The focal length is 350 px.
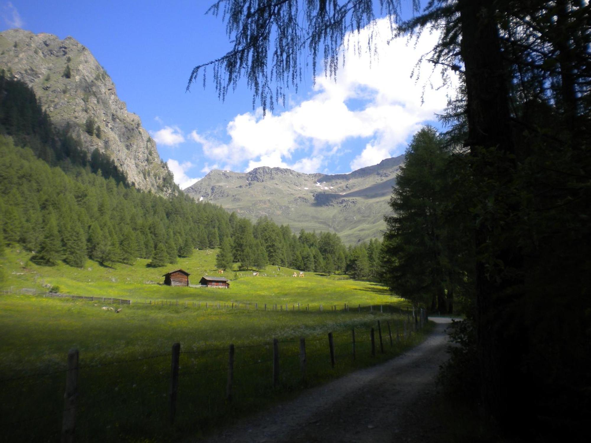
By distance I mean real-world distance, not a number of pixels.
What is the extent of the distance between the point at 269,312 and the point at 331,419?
4377cm

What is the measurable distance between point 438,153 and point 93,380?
29.9m

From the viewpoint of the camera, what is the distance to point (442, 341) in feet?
72.0

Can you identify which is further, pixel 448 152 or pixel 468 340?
pixel 448 152

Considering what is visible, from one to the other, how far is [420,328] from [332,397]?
63.3ft

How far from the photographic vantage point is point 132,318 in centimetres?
4428

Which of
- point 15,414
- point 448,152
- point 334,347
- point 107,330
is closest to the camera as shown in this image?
point 15,414

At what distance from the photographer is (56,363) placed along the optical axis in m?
16.5

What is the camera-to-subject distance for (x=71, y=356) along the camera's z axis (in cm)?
619

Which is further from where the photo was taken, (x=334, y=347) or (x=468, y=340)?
(x=334, y=347)

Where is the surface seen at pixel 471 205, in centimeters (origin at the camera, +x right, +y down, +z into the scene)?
(214, -19, 428)

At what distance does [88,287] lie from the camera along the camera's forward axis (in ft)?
258

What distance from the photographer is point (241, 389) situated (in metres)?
10.8

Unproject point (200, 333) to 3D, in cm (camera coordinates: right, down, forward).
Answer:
(-755, 892, 2814)

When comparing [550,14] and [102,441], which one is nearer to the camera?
[550,14]

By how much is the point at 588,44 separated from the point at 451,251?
6117 mm

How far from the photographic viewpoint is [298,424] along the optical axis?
8.19 meters

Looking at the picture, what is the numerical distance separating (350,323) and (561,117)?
98.0ft

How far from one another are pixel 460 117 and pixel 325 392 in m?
9.79

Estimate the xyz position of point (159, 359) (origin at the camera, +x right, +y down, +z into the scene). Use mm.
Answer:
(-6641, 6756, 17219)

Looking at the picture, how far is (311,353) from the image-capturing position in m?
16.9

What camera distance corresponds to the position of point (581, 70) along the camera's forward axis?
3.76 meters

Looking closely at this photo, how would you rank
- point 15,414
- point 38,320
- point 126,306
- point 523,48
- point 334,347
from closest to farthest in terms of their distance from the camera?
1. point 523,48
2. point 15,414
3. point 334,347
4. point 38,320
5. point 126,306
